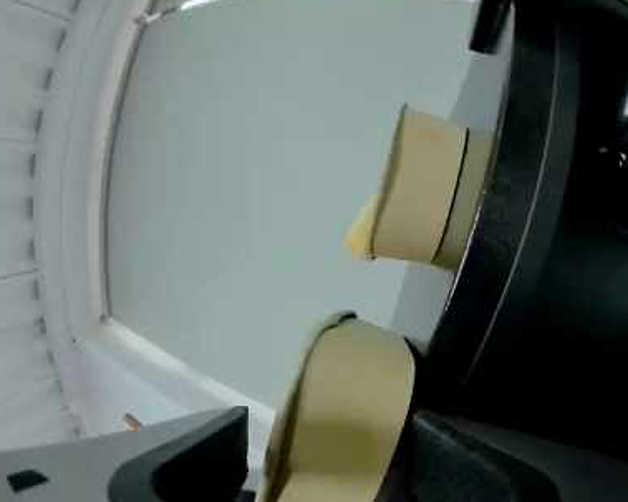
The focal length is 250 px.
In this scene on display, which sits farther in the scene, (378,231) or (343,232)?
(343,232)

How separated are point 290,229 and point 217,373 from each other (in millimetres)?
740

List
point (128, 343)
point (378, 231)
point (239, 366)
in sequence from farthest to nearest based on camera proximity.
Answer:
1. point (128, 343)
2. point (239, 366)
3. point (378, 231)

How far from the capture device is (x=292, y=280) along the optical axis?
0.85 meters

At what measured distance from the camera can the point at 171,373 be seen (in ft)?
3.29

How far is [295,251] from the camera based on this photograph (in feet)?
2.74

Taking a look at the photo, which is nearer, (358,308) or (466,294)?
(466,294)

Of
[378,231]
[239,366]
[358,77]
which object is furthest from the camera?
[239,366]

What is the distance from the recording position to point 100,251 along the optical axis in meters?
1.18

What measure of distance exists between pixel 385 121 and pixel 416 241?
714mm

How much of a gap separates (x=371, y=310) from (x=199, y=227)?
0.72 metres

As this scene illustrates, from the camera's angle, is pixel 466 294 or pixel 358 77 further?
pixel 358 77

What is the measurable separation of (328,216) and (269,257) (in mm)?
252

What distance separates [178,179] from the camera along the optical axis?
97.0 centimetres

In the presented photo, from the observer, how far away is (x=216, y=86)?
0.88 m

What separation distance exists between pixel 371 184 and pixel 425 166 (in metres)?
0.63

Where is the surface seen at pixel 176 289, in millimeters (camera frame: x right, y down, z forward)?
(-613, 153, 1034)

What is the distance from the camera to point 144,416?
38.93 inches

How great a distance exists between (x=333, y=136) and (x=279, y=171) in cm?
20.7

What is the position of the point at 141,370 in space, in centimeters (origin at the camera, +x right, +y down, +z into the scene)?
(-83.7, 53.6, 98.1)

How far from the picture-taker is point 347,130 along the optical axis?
0.75 meters

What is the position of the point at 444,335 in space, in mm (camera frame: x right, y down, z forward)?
(52, 32, 88)

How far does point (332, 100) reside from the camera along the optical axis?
756 mm
